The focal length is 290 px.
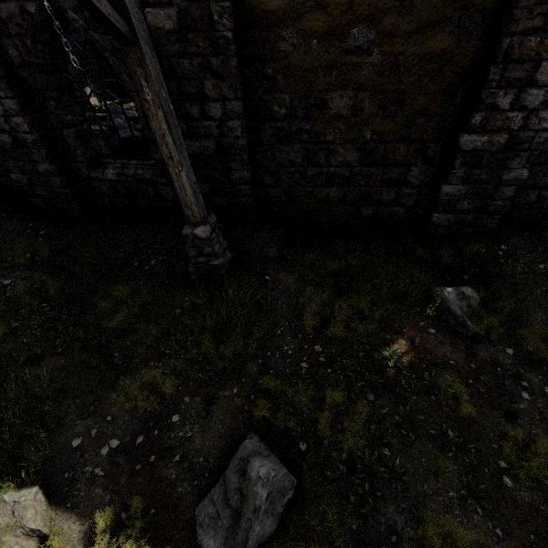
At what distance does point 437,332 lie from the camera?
542cm

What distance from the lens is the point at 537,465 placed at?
4.02 m

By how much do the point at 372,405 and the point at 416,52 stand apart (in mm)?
5640

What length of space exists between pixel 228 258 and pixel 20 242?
4958 millimetres

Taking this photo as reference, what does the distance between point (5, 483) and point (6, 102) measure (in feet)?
22.4

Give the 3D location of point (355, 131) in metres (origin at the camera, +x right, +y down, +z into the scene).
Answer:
(1.58, -2.76, 5.69)

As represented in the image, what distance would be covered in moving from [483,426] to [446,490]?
1177 millimetres

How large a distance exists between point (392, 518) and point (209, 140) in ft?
22.0

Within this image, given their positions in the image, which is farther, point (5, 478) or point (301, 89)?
point (301, 89)

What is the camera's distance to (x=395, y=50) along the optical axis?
4.75m

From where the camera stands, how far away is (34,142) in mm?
6310

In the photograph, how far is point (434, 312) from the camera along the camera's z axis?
518 cm

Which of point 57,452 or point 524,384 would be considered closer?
point 57,452

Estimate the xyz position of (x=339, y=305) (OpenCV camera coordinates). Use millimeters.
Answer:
(1191, 579, 5380)

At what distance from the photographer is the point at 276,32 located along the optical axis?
4.78 meters

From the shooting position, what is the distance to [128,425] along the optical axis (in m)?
4.12

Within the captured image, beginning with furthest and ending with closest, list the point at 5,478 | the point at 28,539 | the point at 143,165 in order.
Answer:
the point at 143,165, the point at 5,478, the point at 28,539

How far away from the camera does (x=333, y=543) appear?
3.45m

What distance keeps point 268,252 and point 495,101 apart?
466 cm

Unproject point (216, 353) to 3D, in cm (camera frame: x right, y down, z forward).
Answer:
(-96, 133, 489)

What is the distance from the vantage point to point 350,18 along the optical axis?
455 cm

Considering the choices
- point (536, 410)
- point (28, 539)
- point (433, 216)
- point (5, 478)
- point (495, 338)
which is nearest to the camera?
point (28, 539)

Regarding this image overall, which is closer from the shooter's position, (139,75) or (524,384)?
(139,75)
